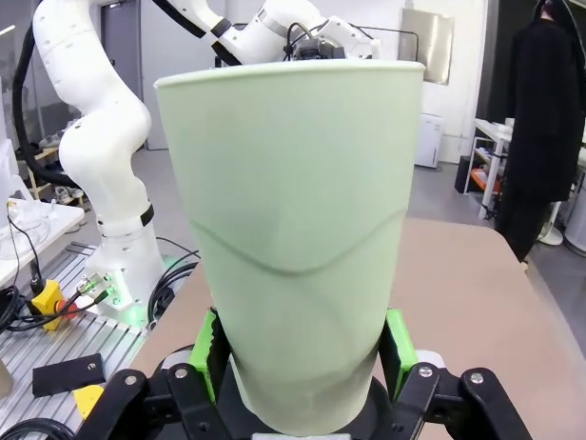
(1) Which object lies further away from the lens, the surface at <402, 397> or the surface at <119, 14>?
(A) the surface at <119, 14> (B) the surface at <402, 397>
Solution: A
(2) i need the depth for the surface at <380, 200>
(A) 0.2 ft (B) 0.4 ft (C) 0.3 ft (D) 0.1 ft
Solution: C
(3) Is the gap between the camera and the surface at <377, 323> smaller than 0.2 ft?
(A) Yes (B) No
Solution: B
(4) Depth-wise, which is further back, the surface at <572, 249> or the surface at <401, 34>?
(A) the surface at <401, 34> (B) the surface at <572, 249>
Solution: A
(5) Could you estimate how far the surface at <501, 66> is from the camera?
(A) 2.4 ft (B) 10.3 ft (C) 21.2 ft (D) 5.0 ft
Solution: B
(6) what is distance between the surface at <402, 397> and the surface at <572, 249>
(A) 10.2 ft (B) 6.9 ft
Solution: A
